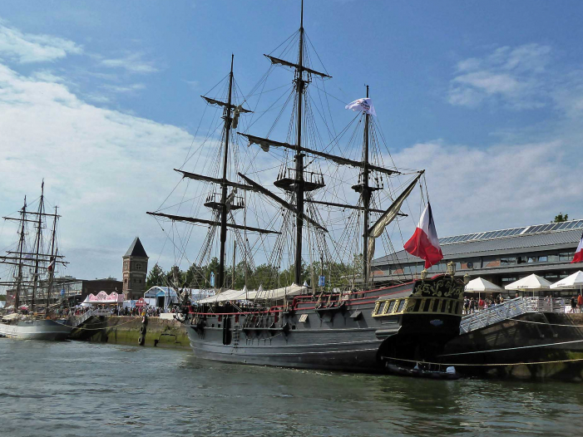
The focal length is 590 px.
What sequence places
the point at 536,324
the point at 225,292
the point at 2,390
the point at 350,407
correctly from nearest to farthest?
the point at 350,407, the point at 2,390, the point at 536,324, the point at 225,292

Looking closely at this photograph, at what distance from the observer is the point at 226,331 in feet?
117

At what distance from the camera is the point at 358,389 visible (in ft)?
73.2

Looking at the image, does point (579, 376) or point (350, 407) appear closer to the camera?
point (350, 407)

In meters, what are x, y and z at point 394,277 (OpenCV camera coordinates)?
(10.10, 5.83, 57.62)

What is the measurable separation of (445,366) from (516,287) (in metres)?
7.43

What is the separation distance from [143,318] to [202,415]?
36.6 meters

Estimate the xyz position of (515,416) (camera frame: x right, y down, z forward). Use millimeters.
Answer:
(6566, 5822, 17287)

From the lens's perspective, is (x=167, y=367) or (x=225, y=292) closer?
(x=167, y=367)

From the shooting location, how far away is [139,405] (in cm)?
1931

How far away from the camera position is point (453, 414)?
17732 millimetres

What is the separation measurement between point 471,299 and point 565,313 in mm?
9245

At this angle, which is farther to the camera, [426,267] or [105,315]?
[105,315]

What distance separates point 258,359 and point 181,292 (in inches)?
609

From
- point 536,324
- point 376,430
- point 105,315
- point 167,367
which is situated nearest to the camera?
point 376,430

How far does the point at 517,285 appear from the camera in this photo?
106 feet

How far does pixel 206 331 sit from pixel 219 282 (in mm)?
6706

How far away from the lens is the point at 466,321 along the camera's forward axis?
28.6 m

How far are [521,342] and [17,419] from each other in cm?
2038

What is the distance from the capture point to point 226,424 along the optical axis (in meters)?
16.2

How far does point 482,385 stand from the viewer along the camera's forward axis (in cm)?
2392

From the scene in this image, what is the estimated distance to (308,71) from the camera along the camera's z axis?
133ft

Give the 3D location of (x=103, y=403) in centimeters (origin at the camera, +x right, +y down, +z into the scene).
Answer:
(-625, 615, 1950)
